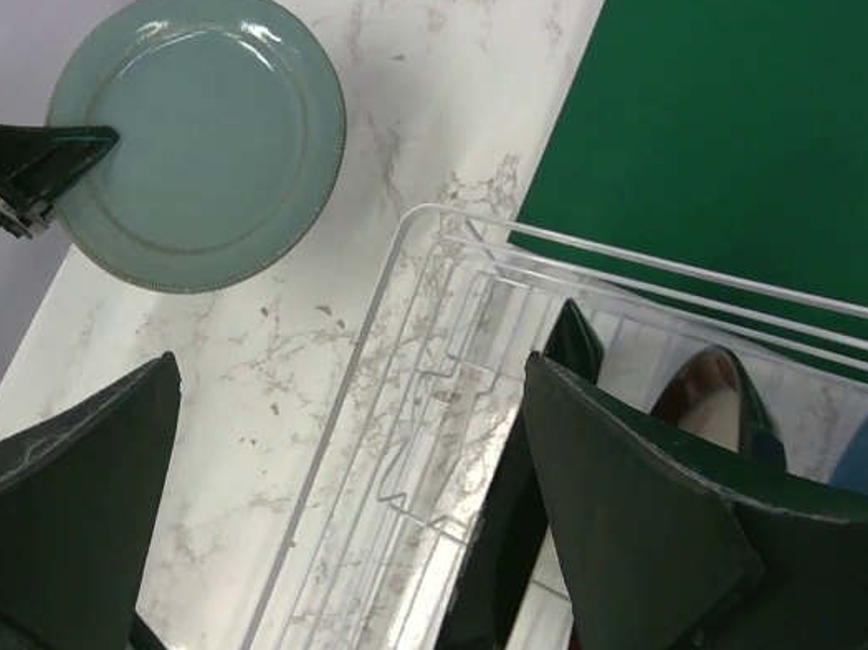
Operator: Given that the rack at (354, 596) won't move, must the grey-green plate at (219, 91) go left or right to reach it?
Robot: right
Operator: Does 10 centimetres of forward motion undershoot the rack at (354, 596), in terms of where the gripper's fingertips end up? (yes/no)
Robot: no
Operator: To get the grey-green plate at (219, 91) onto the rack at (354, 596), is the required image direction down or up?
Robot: down
